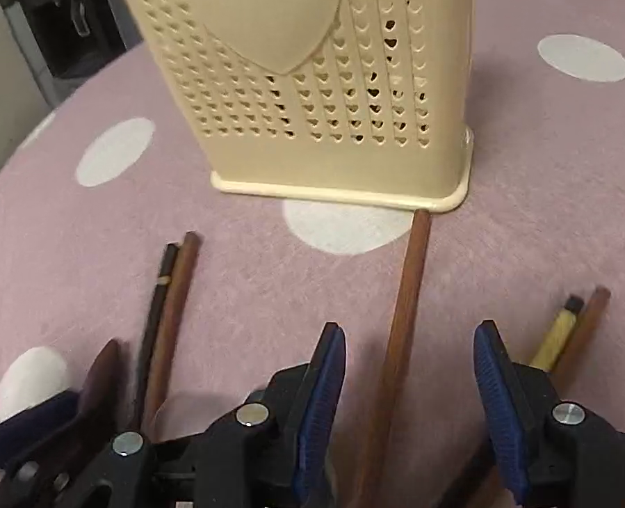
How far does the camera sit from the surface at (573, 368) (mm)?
125
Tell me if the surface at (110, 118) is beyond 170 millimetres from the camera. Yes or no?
yes
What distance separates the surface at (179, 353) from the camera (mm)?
172
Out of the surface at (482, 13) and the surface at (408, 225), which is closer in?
surface at (408, 225)
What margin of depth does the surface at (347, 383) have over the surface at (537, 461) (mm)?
82
